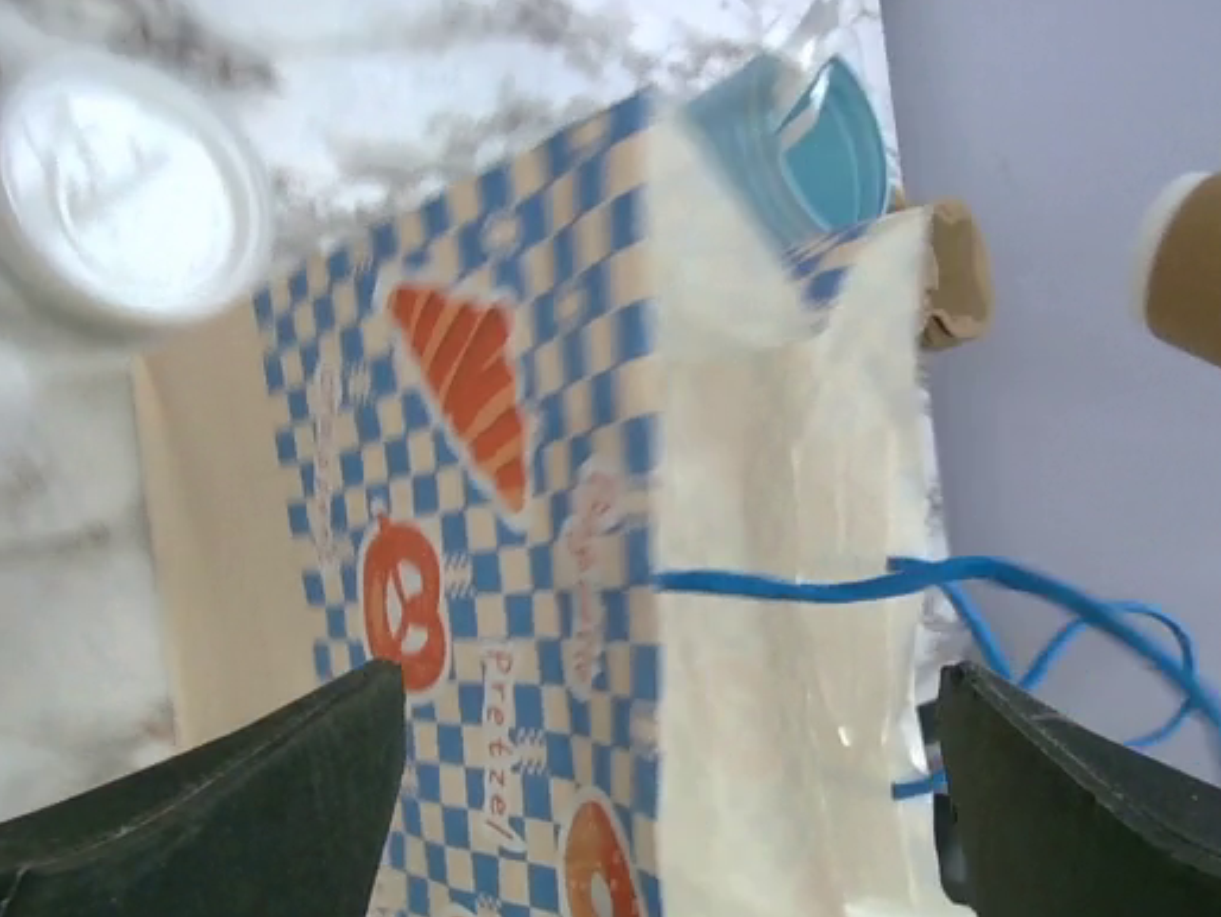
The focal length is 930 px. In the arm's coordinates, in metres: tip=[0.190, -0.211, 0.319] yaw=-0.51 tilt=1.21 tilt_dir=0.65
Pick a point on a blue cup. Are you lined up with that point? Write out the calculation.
Blue cup: at (792, 138)
Spot straight below the gripper: (121, 704)
Error right in the image ≈ 0.213 m
Error up in the image ≈ 0.266 m
Image right, in the arm's axes = (cos(yaw), sin(yaw)) = (cos(-0.51), sin(-0.51)) = (0.873, -0.488)
Image up, in the arm's axes = (-sin(yaw), cos(yaw)) = (0.488, 0.873)
Move = error right × image right + error up × image up = 0.213 × (0.873, -0.488) + 0.266 × (0.488, 0.873) = (0.316, 0.128) m
New position = tip + move = (0.190, -0.211) + (0.316, 0.128) = (0.506, -0.083) m
Length of the move = √(0.316² + 0.128²) = 0.341 m
Lined up (within 0.02 m)? 0.341 ≥ 0.02, so no
